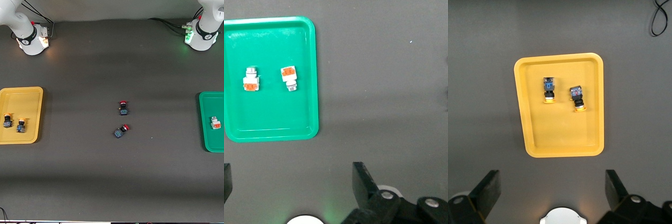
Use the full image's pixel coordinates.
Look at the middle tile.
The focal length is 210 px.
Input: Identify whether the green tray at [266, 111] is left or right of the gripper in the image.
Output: left
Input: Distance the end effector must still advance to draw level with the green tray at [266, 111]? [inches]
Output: 17.1 inches
